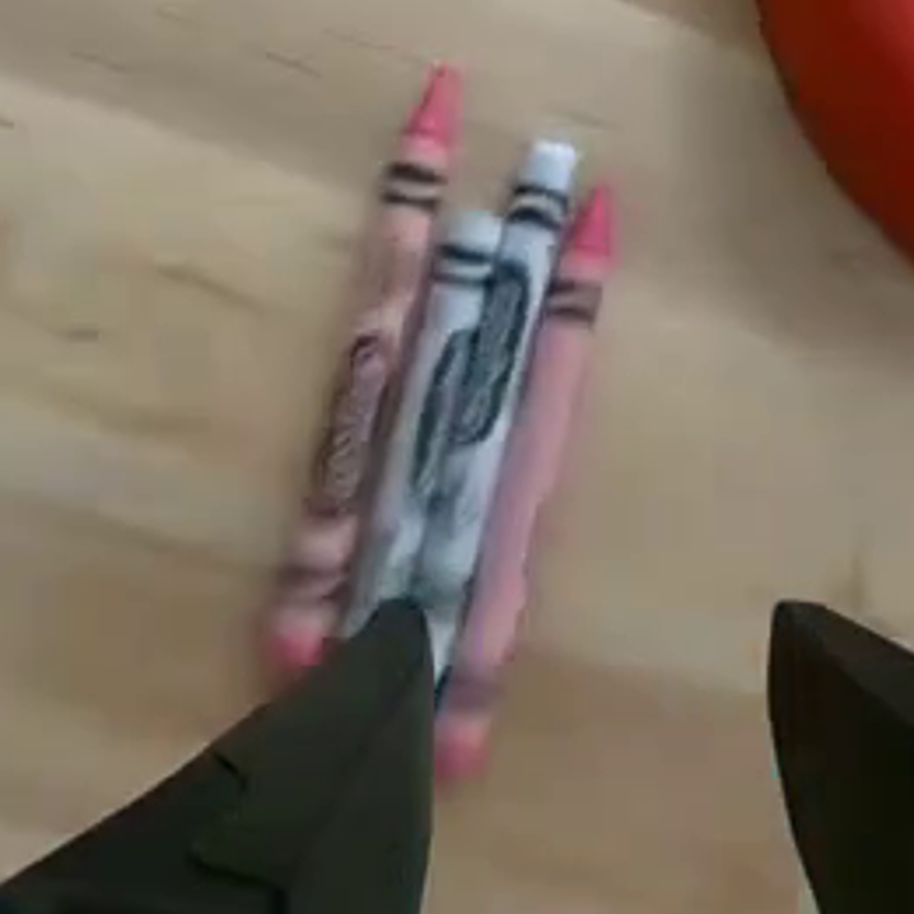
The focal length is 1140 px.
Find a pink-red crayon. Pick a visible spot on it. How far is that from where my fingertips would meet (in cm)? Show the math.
Where the fingertips would meet: pixel (621, 647), depth ≈ 10.9 cm
Pink-red crayon: pixel (306, 597), depth ≈ 17.2 cm
Forward = object depth - fingertip depth = 17.2 - 10.9 = 6.3 cm
Right of the fingertips ≈ -4.2 cm
Down from the fingertips ≈ 0.3 cm
Straight-line distance = √(forward² + right² + down²) = √(6.3² + (-4.2)² + 0.3²) = 7.6 cm
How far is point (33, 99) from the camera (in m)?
0.168
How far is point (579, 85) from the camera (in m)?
0.180
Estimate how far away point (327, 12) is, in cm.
17.4
